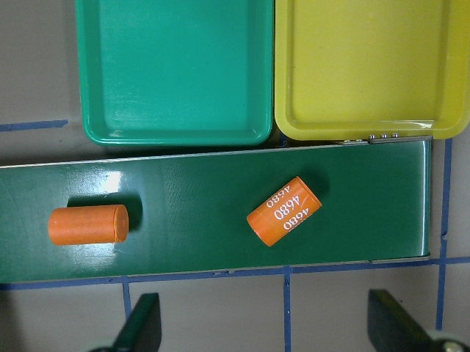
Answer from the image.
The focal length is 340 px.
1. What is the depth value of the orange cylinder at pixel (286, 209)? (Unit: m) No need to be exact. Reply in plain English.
Roughly 0.40 meters from the viewpoint.
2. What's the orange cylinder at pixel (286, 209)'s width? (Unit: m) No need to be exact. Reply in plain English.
Somewhere near 0.05 meters.
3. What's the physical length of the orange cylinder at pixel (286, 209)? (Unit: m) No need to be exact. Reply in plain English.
About 0.08 meters.
